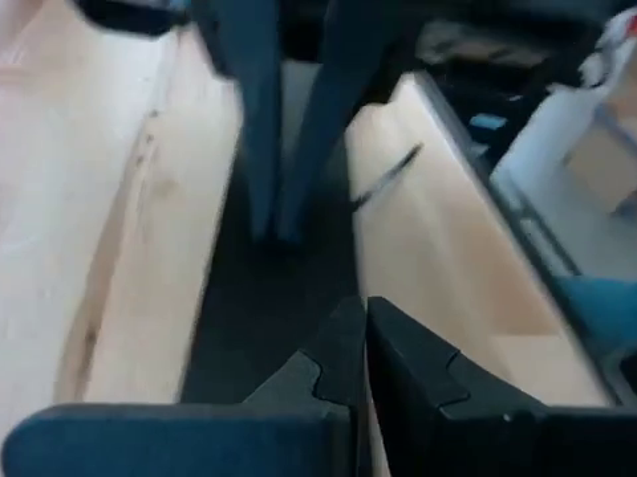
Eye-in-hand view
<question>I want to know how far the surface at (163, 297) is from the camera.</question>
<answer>~0.177 metres</answer>
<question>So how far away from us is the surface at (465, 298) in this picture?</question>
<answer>~0.229 metres</answer>
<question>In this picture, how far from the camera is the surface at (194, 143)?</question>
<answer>~0.256 metres</answer>
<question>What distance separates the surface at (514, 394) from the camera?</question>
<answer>~0.059 metres</answer>
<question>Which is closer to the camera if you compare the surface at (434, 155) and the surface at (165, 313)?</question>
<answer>the surface at (165, 313)</answer>
